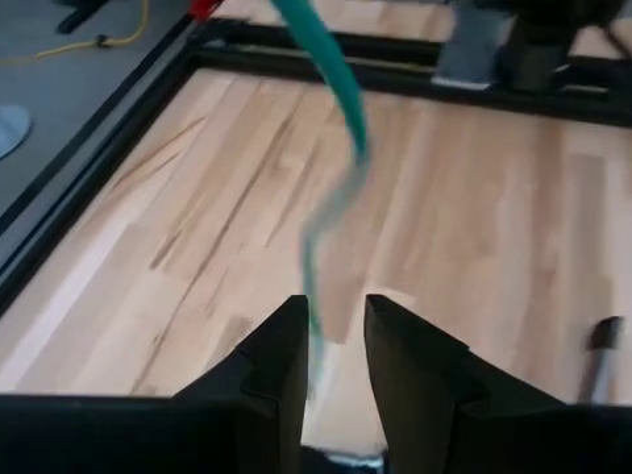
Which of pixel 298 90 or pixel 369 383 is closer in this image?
pixel 369 383

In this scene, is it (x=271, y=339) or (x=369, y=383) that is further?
(x=369, y=383)

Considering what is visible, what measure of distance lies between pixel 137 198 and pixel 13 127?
186.1 centimetres

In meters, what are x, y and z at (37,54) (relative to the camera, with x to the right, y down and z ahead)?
(-1.467, -0.960, 2.130)

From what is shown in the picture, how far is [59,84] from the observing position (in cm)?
195.5

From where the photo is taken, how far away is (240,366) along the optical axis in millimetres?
65

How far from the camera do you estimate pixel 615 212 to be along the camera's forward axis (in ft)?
1.15

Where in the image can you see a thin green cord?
(352,109)

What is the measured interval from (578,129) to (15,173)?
1889mm

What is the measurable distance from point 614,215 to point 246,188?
0.996 ft

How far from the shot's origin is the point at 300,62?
47.4 cm

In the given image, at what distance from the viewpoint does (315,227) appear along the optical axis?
1.193 ft

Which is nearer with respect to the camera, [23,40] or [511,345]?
[511,345]

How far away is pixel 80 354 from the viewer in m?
0.31

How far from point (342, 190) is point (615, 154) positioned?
23.7cm

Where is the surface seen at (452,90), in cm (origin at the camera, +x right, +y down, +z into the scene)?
(13.2, -14.3, 42.6)

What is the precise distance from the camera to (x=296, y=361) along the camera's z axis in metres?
0.07

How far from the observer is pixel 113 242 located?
368 mm
